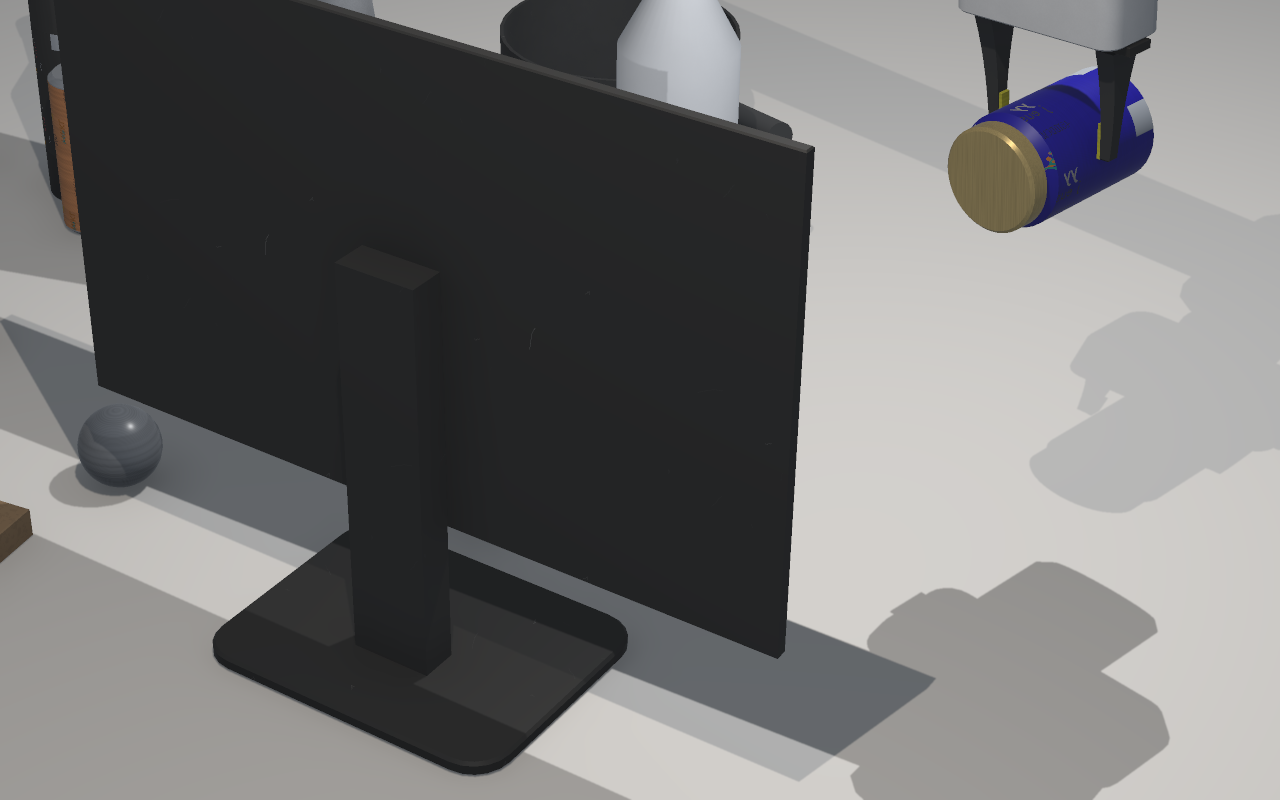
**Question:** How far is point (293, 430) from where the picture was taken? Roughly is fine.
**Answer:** Roughly 5 feet.

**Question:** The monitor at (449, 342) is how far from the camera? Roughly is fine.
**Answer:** Roughly 5 feet.

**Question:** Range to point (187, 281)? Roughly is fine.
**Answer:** Roughly 5 feet.

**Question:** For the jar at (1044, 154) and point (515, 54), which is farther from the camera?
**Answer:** Point (515, 54).

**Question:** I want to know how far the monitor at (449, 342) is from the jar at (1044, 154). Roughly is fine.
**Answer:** Roughly 1 foot.

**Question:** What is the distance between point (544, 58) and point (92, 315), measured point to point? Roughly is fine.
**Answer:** Roughly 2 feet.

